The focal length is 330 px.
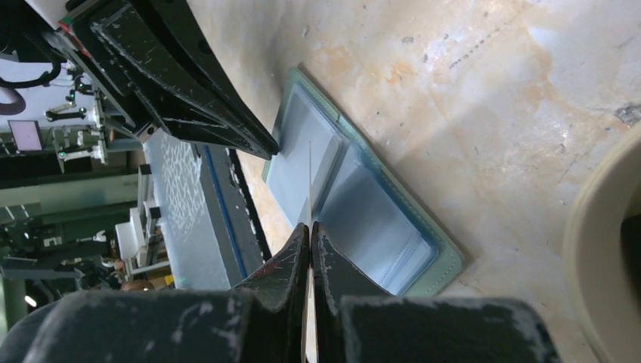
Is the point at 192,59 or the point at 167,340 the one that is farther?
the point at 192,59

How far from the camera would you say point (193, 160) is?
0.457 meters

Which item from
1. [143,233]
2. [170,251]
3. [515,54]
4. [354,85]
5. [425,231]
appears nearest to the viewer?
[515,54]

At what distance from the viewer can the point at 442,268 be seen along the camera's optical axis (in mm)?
141

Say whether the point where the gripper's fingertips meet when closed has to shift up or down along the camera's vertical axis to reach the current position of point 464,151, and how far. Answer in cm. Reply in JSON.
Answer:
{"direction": "up", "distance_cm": 3.3}

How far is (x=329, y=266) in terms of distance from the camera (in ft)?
0.305

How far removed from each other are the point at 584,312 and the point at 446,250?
73 millimetres

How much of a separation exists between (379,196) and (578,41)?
9.8cm

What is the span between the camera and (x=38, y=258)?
93.2 cm

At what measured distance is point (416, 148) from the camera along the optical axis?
150 millimetres

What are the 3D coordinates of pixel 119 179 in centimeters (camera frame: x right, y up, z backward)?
(-311.6, 6.6, -502.8)

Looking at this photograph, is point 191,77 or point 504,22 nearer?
point 504,22

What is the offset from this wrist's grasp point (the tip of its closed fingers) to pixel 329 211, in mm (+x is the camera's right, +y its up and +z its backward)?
(10, 4, -52)

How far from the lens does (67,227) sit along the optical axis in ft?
16.274

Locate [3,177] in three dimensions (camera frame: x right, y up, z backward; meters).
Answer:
(-3.658, 0.075, -3.727)

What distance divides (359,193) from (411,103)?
2.18 inches

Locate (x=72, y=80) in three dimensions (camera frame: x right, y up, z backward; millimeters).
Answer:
(-2432, 1010, -3158)

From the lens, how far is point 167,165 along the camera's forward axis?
625mm

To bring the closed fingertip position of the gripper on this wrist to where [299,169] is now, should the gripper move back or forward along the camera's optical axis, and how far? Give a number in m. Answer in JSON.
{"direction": "forward", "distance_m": 0.072}

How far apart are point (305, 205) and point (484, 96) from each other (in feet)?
0.435

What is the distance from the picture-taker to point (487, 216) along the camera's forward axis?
0.415ft

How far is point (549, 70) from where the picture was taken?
0.102m

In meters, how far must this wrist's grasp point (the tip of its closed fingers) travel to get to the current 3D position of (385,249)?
0.043

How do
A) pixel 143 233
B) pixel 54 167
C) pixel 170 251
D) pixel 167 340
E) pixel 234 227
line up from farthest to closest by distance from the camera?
pixel 54 167, pixel 143 233, pixel 170 251, pixel 234 227, pixel 167 340

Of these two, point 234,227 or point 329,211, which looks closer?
point 329,211

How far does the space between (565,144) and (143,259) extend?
1.131 metres

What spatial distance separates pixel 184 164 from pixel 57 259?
748 millimetres
